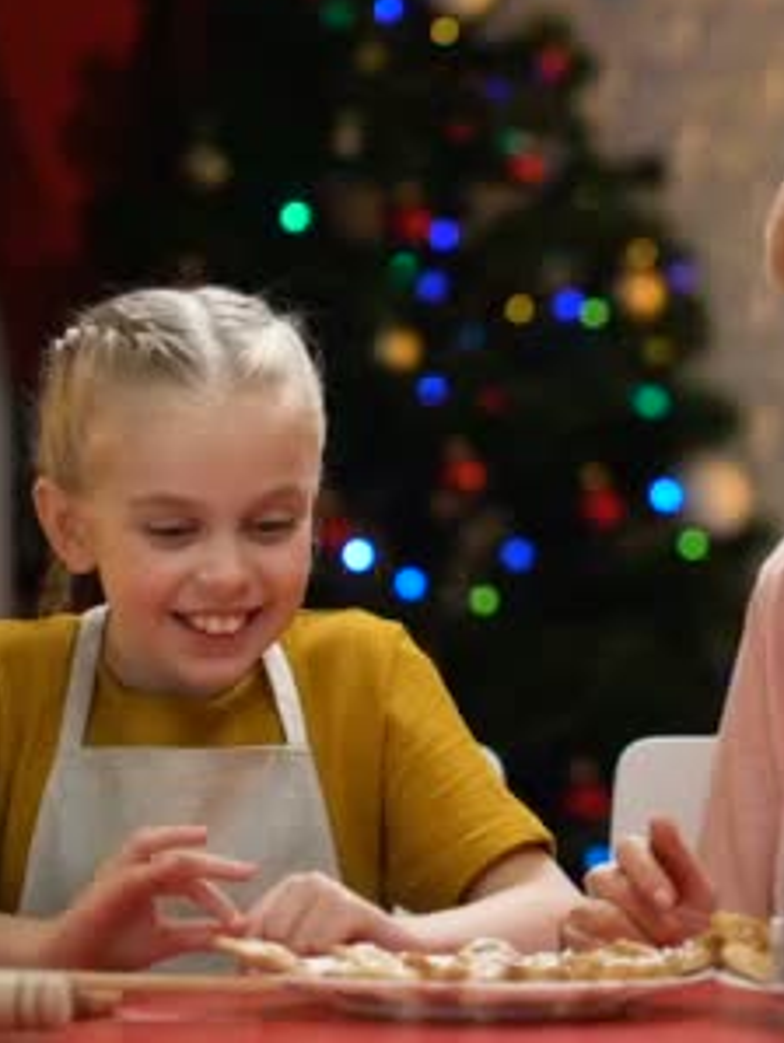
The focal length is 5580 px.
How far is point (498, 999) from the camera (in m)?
2.88
